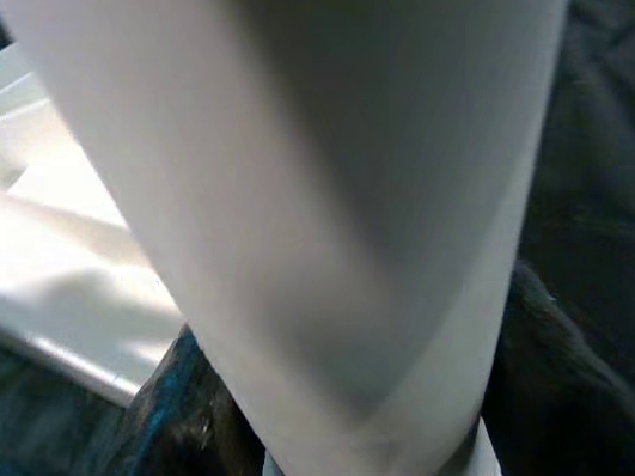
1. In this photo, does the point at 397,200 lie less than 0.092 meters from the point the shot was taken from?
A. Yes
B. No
A
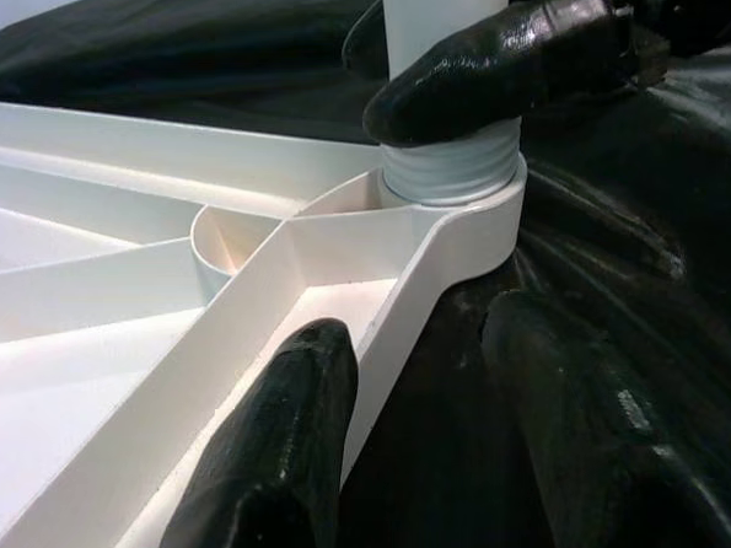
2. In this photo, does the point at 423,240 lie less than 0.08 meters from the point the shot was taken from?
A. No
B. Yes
A
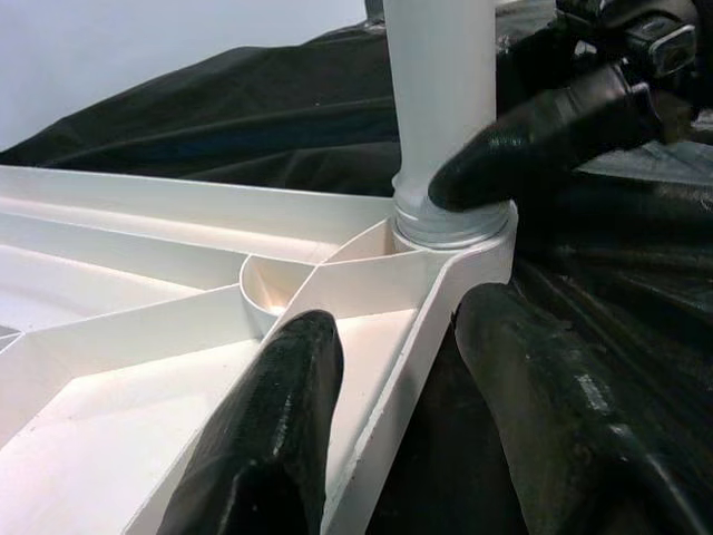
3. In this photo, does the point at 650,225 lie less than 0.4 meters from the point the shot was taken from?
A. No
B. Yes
B
